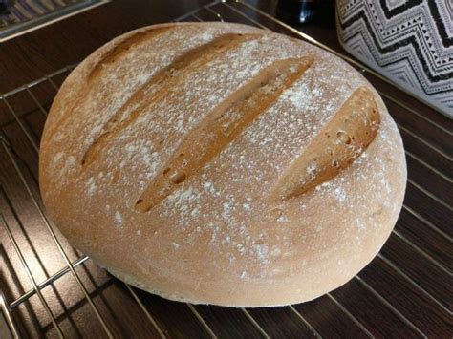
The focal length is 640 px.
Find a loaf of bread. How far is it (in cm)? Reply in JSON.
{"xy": [223, 163], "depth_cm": 42.8}
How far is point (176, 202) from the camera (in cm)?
42.1
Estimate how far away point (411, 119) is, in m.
0.579
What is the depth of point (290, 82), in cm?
46.8
